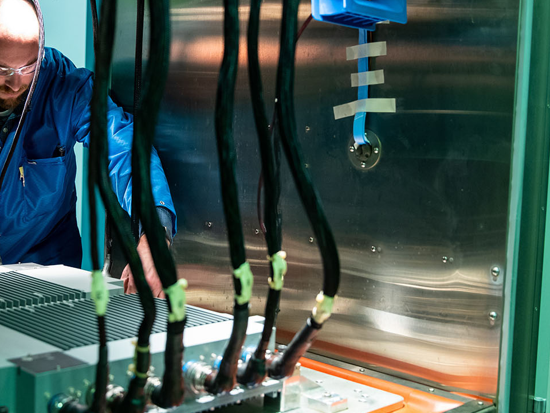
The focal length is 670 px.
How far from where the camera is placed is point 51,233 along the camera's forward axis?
190cm

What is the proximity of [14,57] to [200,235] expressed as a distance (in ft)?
2.25

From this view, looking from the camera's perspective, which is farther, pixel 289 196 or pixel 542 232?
pixel 289 196

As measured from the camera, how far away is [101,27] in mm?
537

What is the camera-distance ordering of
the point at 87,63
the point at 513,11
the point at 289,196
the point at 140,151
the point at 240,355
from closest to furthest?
the point at 140,151 < the point at 240,355 < the point at 513,11 < the point at 289,196 < the point at 87,63

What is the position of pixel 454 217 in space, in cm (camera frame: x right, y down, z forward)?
(26, 2, 103)

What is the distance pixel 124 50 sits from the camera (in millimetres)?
1555

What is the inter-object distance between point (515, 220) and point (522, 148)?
0.10 m

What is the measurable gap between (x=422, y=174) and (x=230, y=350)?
508 millimetres

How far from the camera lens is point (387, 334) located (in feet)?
3.62

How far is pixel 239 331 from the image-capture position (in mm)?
667

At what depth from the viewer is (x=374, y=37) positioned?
1101 millimetres

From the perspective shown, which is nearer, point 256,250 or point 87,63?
point 256,250

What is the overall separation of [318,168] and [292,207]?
0.09m

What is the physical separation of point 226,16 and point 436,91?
0.48 metres

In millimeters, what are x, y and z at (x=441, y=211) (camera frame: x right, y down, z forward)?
(248, 7, 1042)

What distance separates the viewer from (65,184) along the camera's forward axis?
1873 mm

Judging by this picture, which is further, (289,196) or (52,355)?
(289,196)

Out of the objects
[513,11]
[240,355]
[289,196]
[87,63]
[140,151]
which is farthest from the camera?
[87,63]

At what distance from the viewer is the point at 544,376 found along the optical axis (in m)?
1.00

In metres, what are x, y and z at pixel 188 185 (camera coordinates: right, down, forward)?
(-0.18, -0.04, 1.40)

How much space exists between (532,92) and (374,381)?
47 cm

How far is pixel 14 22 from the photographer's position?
158cm
